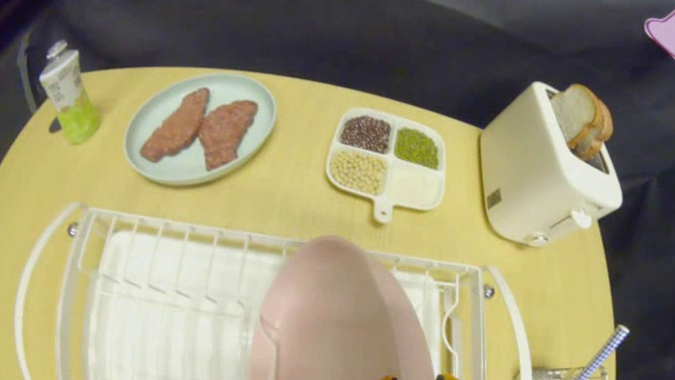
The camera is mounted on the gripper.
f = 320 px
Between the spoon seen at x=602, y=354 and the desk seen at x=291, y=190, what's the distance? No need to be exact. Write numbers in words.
Four hundred six millimetres.
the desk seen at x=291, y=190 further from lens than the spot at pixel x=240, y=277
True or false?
True.
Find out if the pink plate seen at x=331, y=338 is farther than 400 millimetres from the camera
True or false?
False.
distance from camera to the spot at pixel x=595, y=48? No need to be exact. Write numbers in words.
Three hundred eighty-eight millimetres.
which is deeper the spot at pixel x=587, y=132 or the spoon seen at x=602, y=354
The spot at pixel x=587, y=132.
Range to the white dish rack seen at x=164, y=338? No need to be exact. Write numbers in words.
Two hundred sixty-one millimetres.
